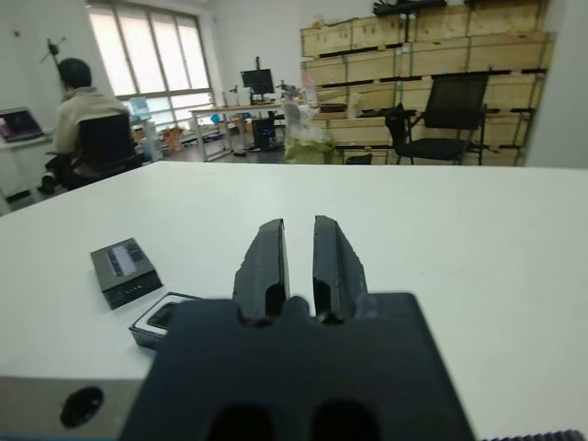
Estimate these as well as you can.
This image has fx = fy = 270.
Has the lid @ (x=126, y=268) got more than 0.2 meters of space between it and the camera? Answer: Yes.
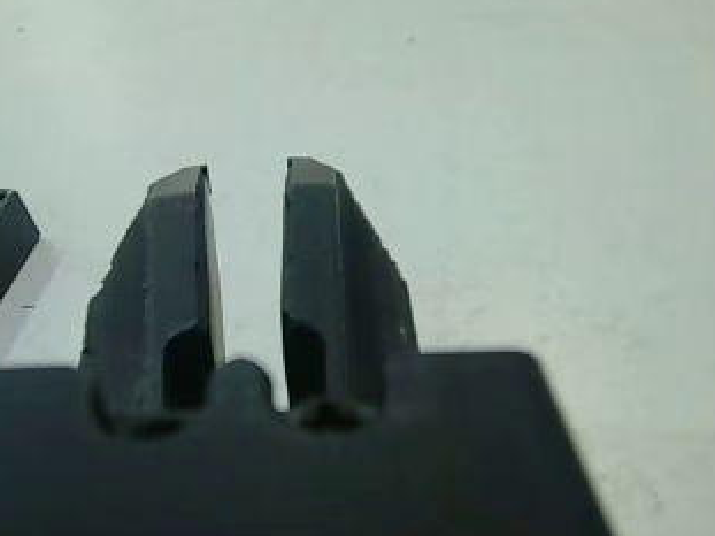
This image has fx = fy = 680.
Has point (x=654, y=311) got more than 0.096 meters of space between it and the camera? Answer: Yes.
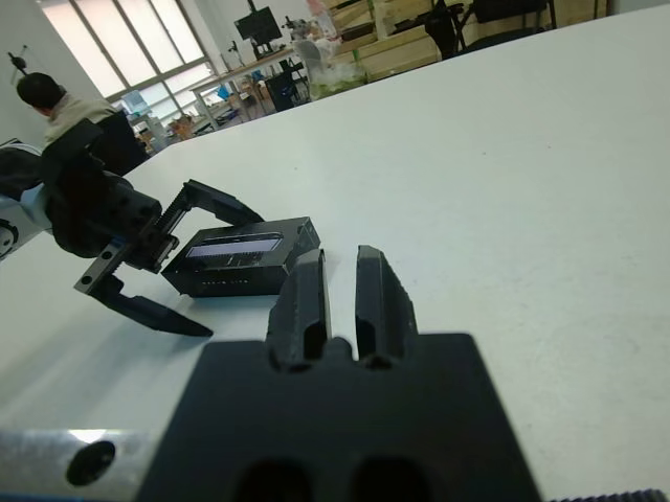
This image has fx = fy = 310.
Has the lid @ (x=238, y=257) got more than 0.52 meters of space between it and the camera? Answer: No.
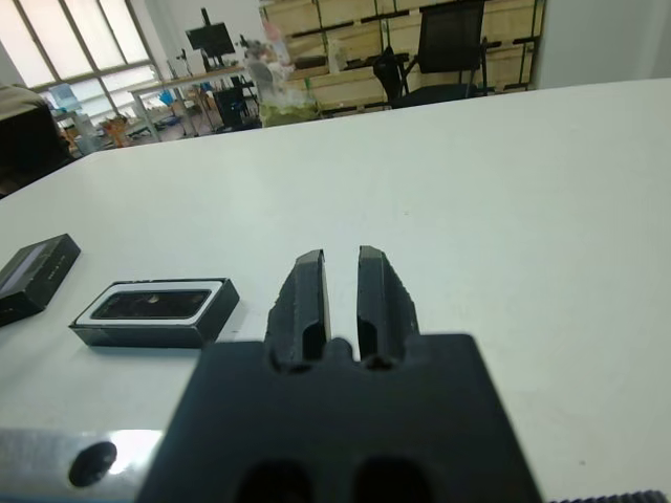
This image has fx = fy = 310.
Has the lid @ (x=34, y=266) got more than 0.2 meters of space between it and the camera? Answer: Yes.
